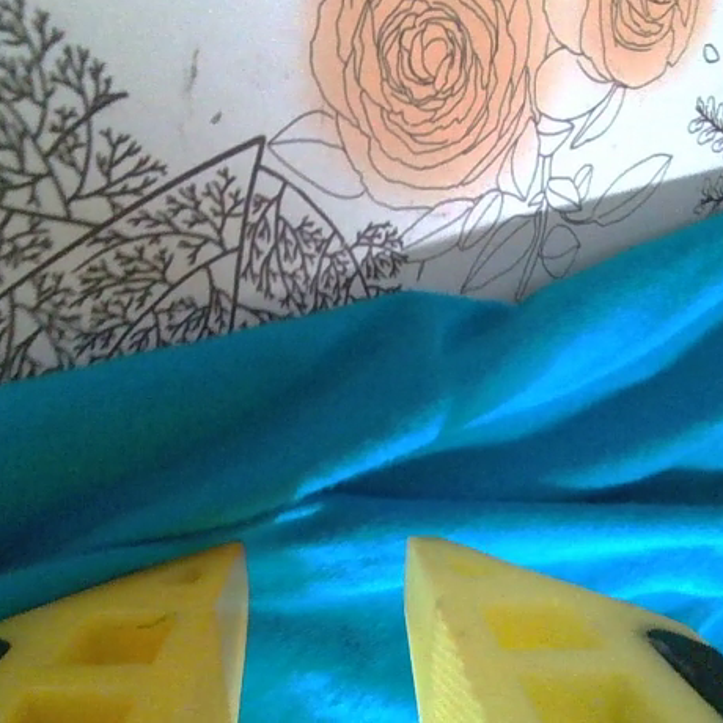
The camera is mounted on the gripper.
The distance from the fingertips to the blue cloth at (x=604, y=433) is 5.7 centimeters.
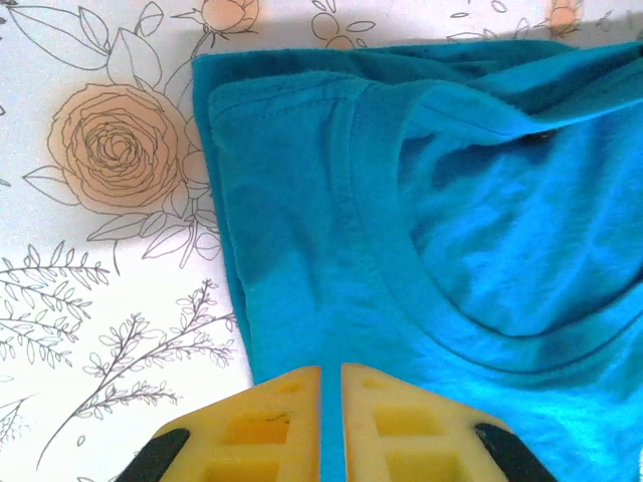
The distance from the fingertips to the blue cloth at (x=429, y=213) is 7.4 centimeters.
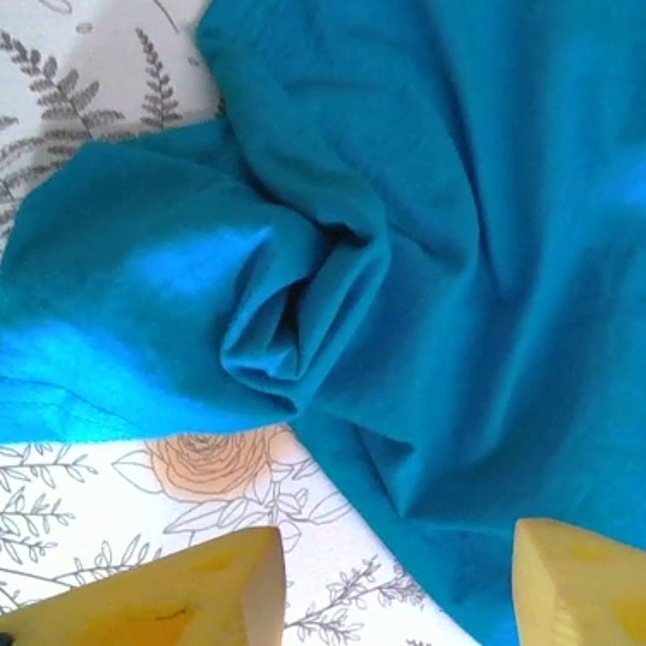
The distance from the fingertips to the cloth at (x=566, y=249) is 17.0 centimeters.
